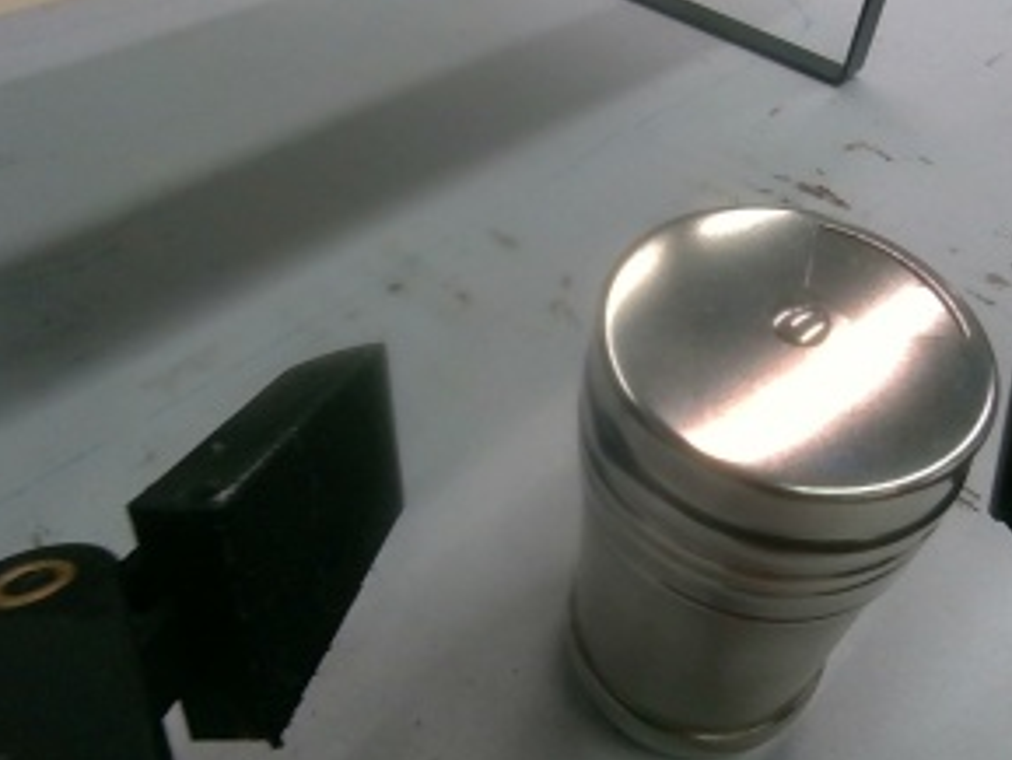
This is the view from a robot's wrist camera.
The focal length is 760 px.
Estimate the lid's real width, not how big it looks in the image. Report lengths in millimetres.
38 millimetres
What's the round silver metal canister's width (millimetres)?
34 millimetres
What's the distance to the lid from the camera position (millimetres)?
72 millimetres
